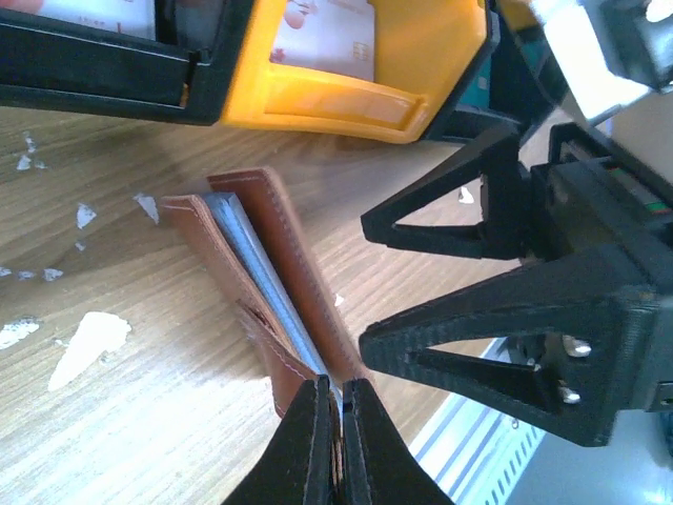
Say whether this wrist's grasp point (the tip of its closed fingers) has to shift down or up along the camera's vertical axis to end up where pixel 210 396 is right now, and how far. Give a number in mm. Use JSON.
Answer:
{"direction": "down", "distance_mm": 31}

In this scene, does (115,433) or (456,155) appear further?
(456,155)

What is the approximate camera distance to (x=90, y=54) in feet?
0.415

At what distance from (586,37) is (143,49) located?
13.1 cm

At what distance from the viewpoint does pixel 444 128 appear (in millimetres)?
243

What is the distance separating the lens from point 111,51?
0.129 metres

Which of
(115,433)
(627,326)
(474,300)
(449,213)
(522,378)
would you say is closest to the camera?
(627,326)

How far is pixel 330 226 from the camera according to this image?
23.8 centimetres

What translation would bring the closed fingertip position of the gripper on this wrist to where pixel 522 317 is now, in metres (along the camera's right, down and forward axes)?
(0.049, -0.018, 0.014)

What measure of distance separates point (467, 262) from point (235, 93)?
23.0 centimetres

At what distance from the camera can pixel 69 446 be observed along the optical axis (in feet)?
0.513

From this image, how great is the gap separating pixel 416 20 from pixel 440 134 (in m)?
0.063

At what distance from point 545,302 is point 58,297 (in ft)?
0.546

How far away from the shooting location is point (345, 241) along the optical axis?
0.804 ft

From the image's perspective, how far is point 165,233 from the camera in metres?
0.180

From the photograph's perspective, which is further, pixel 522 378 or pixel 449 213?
pixel 449 213

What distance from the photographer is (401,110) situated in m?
0.217

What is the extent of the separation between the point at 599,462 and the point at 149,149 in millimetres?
576

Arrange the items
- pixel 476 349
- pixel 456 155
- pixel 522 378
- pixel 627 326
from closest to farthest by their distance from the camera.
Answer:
pixel 627 326
pixel 522 378
pixel 456 155
pixel 476 349

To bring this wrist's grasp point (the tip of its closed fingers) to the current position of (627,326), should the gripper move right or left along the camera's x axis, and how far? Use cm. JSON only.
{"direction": "right", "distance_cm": 6.9}

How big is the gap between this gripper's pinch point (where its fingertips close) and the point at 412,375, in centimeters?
5.1

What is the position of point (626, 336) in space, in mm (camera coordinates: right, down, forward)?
(71, 19, 100)

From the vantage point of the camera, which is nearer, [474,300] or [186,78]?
[474,300]

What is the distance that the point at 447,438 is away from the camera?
30.6 centimetres

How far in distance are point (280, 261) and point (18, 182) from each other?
10.3cm

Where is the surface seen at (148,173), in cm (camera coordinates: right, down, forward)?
(-8.0, -3.6, 17.6)

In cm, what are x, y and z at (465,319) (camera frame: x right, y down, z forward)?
(3.7, 1.8, 11.8)
